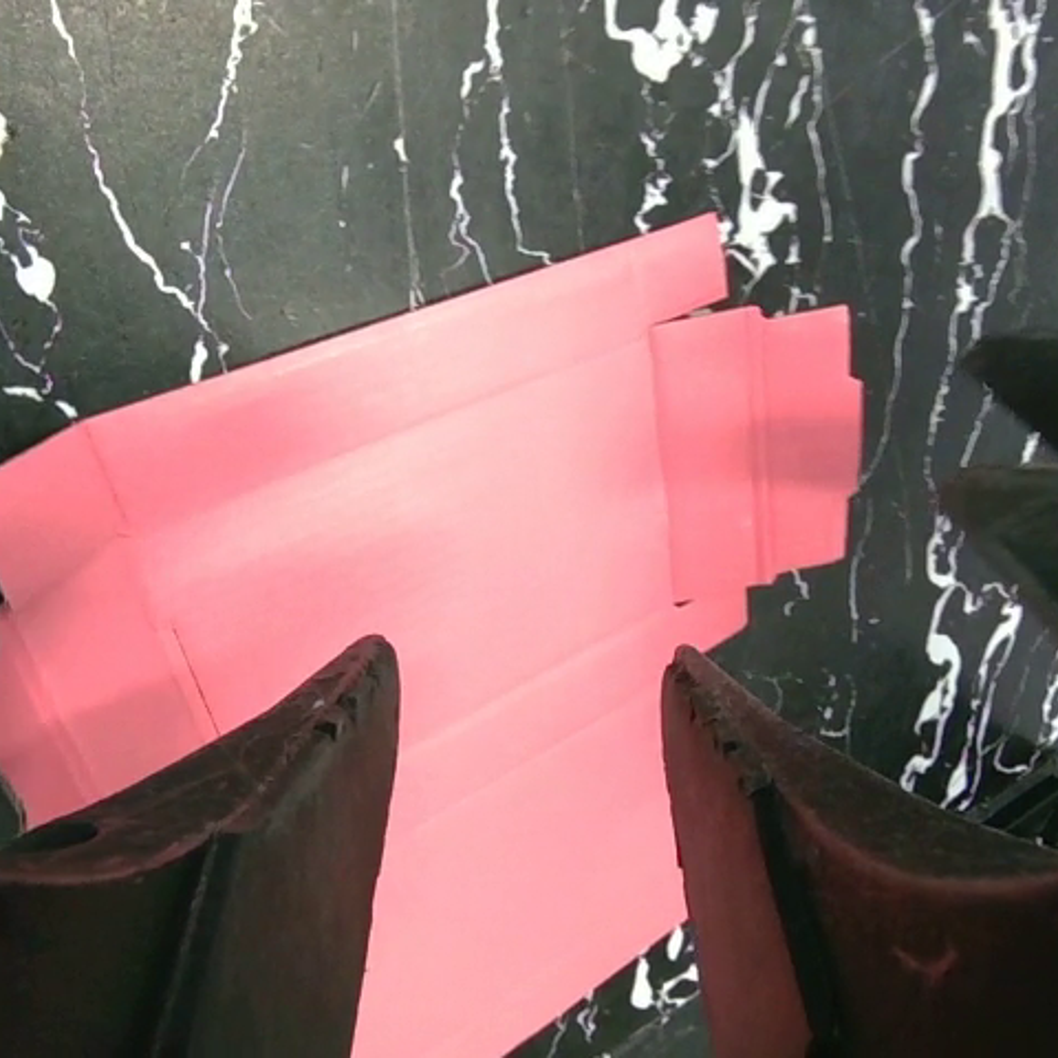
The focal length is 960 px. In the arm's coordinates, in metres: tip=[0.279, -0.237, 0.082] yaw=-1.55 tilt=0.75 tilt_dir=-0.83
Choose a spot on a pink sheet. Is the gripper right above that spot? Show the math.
Pink sheet: pixel (508, 479)
Going straight down, the gripper lands at: (346, 518)
Offset right in the image: about 0.039 m
Offset up in the image: about 0.000 m
Image right, in the arm's axes = (cos(yaw), sin(yaw)) = (cos(-1.55), sin(-1.55)) = (0.021, -1.000)
Image up, in the arm's axes = (-sin(yaw), cos(yaw)) = (1.000, 0.021)
Move = offset right * image right + offset up * image up = 0.039 * (0.021, -1.000) + 0.000 * (1.000, 0.021) = (0.001, -0.039) m
Target = tip + move = (0.279, -0.237) + (0.001, -0.039) = (0.280, -0.276) m
Length of the move = sqrt(0.001^2 + (-0.039)^2) = 0.039 m
Lined up (within 0.02 m)? 0.039 >= 0.02, so no
